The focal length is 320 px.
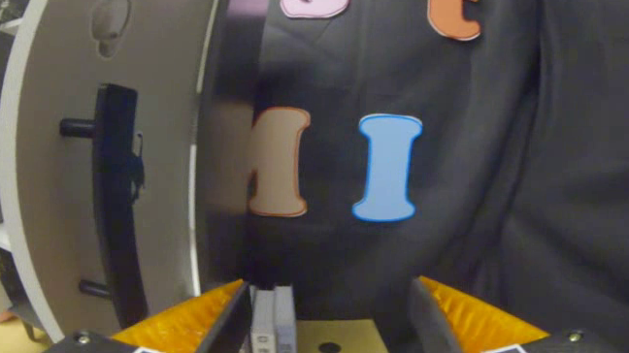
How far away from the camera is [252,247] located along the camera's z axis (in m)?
0.869

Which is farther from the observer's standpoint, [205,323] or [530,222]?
[530,222]

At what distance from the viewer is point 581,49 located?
0.549 meters

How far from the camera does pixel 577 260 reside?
21.12 inches

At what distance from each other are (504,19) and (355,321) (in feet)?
3.705

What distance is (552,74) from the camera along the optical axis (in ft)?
2.167

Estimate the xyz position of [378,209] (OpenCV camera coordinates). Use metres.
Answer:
(0.171, 0.104, 0.823)

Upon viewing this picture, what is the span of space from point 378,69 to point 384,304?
2.551 ft

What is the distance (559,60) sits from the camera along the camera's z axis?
0.631 metres

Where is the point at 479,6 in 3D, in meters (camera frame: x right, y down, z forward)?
(0.487, -0.570, 0.699)

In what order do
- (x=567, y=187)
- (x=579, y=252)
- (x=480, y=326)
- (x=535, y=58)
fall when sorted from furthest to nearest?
(x=535, y=58)
(x=567, y=187)
(x=579, y=252)
(x=480, y=326)

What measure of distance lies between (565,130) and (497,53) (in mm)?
313

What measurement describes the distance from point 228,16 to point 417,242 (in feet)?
2.538

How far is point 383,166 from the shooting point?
2.638ft

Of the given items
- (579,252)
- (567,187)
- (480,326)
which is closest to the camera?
(480,326)

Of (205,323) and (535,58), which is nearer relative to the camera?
(205,323)

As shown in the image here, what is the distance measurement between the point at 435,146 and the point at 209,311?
78.2 cm

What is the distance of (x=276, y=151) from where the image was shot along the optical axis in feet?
2.682

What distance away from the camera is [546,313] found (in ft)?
1.909

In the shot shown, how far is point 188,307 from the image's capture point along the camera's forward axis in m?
0.118

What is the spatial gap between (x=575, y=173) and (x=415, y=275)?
1.828 ft

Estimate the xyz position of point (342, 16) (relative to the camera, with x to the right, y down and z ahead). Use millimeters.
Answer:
(72, -498, 751)

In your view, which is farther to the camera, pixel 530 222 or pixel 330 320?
pixel 330 320
